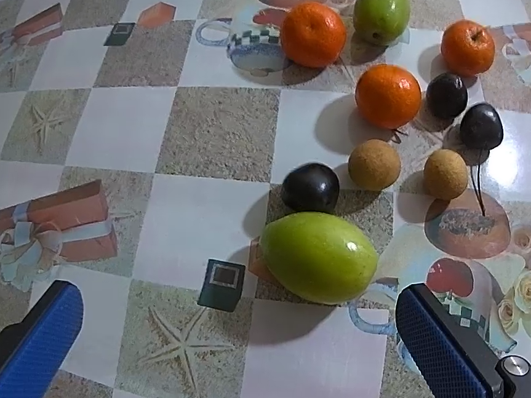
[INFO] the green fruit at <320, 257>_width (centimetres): 5.2
